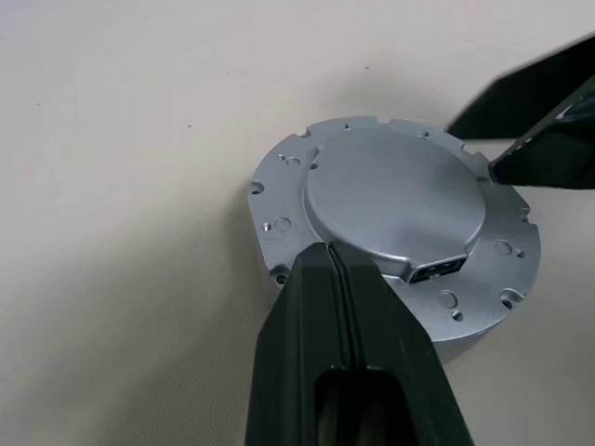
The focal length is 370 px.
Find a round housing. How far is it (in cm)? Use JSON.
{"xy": [395, 190], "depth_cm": 11.5}
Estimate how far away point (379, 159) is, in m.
0.124
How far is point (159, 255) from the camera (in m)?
0.132
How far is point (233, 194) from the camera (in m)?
0.152
